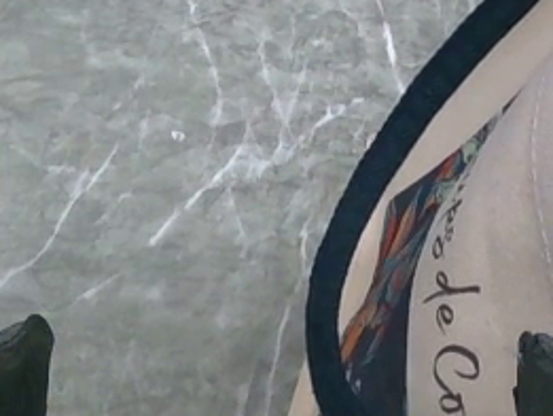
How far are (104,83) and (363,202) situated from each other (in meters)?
0.205

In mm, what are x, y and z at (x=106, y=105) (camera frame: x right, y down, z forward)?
(-90, -54, 448)

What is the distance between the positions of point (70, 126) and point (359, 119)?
17.1cm

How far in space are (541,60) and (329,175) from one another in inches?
9.72

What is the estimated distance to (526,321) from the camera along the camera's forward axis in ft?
0.651

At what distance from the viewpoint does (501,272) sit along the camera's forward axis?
211 mm

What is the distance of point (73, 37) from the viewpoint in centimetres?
45.8

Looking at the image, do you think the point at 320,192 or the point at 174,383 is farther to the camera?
the point at 320,192

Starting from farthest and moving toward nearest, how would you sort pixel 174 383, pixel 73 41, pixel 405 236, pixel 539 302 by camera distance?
pixel 73 41, pixel 174 383, pixel 405 236, pixel 539 302

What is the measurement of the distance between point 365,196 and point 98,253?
165 millimetres

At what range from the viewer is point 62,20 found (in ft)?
1.509

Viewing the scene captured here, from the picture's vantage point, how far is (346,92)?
0.509m

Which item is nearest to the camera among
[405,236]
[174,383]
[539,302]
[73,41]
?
[539,302]

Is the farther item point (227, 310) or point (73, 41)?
point (73, 41)

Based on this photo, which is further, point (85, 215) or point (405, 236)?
point (85, 215)

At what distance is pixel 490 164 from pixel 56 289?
240 mm

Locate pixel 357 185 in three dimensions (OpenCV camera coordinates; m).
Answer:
(0.030, -0.008, 0.305)

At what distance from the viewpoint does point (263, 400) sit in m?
0.411

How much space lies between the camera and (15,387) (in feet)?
0.438

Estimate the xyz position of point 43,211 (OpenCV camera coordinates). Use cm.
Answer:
(-11.4, 0.2, 41.2)

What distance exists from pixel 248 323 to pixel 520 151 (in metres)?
0.236

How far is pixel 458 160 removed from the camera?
0.852ft

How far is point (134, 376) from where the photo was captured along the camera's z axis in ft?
1.290
